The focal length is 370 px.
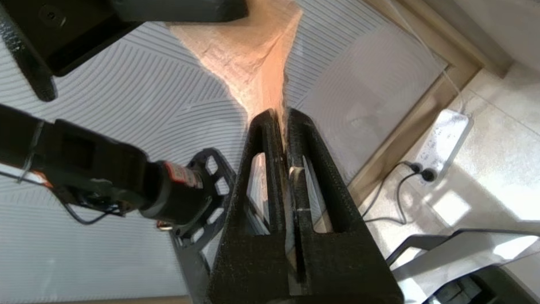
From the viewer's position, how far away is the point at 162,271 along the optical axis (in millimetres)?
1161

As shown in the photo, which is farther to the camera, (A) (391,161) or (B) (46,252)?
(A) (391,161)

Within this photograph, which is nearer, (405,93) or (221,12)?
(221,12)

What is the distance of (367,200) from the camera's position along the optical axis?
1.340 meters

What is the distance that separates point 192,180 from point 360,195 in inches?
35.67

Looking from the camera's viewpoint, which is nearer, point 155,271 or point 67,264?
point 67,264

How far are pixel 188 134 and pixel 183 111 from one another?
0.069 metres

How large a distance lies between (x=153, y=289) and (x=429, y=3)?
1.116 m

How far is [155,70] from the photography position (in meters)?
0.716

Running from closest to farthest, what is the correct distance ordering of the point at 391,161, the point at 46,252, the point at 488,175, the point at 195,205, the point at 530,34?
the point at 195,205
the point at 530,34
the point at 46,252
the point at 488,175
the point at 391,161

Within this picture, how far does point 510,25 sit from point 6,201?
3.504ft

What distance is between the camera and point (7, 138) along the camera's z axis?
0.333m

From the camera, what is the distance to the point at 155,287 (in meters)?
1.200

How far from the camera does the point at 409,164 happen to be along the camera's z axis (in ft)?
4.026

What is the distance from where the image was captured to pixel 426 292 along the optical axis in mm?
880

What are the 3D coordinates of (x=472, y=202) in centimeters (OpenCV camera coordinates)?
(56.8, 13.9, 109.1)

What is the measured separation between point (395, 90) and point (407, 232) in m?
0.457

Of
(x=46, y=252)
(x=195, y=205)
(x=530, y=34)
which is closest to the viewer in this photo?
(x=195, y=205)

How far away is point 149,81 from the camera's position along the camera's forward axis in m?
0.726

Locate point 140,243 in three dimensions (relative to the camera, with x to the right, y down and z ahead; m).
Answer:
(-0.363, 0.253, 1.036)

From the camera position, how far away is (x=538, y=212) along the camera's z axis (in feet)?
3.203

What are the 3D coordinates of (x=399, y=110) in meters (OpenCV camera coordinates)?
(0.381, -0.124, 1.129)

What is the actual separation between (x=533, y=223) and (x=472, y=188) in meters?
0.166
